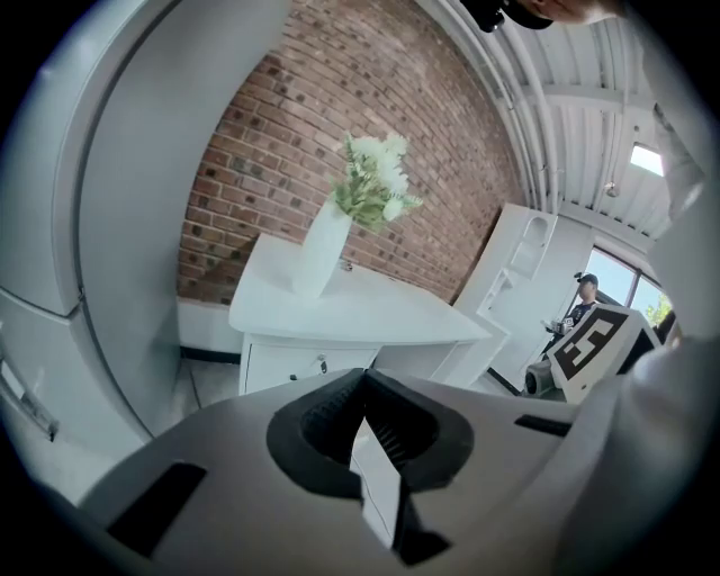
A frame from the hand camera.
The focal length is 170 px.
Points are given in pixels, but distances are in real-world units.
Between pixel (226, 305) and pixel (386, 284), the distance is 77.7cm.
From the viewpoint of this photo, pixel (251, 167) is 49.8cm away.
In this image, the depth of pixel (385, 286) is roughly 74.7cm.
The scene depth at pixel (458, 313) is 100.7cm.
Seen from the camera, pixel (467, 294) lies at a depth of 153.9cm.
